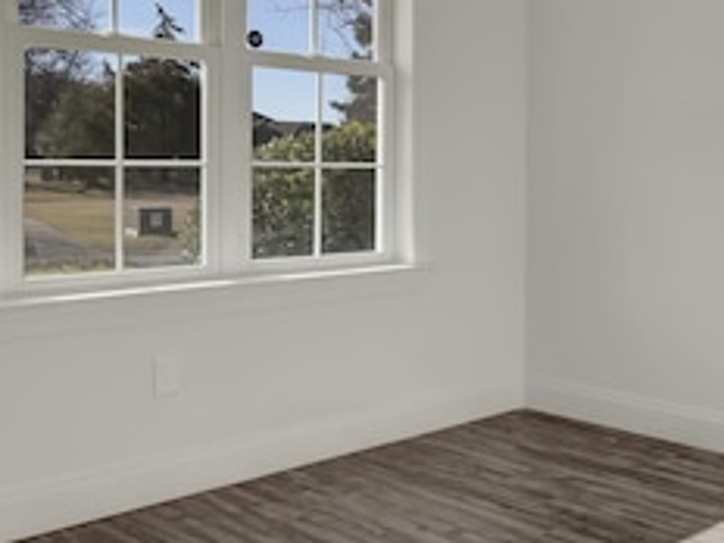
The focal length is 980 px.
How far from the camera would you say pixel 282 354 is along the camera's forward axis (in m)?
3.94

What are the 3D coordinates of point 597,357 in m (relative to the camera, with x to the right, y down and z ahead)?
(1.09, 0.39, 4.45)

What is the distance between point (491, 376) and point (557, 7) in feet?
5.80

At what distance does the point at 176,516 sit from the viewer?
3534 mm

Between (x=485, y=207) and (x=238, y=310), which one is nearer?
(x=238, y=310)

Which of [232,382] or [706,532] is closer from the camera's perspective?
[706,532]

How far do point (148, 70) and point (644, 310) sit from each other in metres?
2.27

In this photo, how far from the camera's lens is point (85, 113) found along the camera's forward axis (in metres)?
3.47

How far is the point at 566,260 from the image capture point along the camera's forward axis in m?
4.55

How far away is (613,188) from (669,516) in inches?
61.3

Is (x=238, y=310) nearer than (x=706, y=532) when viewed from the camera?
No

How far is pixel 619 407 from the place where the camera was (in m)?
4.35

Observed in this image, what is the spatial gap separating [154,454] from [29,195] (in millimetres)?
982

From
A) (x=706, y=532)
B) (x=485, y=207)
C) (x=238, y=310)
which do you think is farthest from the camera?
(x=485, y=207)

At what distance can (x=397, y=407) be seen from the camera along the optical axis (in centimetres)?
432

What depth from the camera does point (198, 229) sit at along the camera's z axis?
12.4ft

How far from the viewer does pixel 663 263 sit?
4122mm

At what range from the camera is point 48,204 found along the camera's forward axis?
3.42 metres

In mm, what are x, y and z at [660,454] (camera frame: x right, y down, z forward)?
(1227, 742, 3980)

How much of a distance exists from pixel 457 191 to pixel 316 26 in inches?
38.9

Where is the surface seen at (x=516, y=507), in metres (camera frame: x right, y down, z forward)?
(0.55, 0.80, 3.46)

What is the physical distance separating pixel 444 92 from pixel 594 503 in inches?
74.2

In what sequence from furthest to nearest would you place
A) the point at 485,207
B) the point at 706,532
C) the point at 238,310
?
the point at 485,207
the point at 238,310
the point at 706,532
